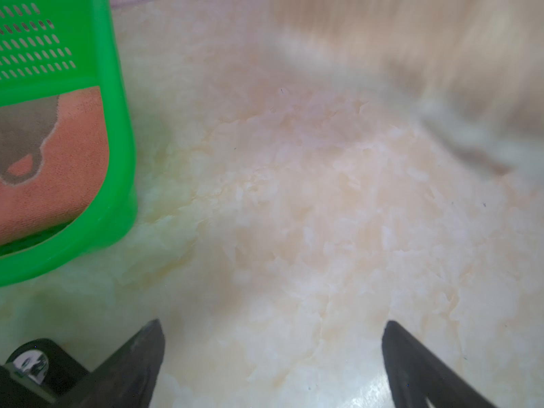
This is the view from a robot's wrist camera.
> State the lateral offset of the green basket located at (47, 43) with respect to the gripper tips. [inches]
left: 9.0 inches
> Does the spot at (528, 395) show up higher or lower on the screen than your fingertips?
lower
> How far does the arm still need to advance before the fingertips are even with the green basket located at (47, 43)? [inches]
8.7 inches
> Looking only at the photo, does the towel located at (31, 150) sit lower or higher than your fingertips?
higher
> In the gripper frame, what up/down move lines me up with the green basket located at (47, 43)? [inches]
up: 4.8 inches
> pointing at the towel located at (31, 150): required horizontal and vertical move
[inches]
left: 8.8 inches, then up: 1.3 inches
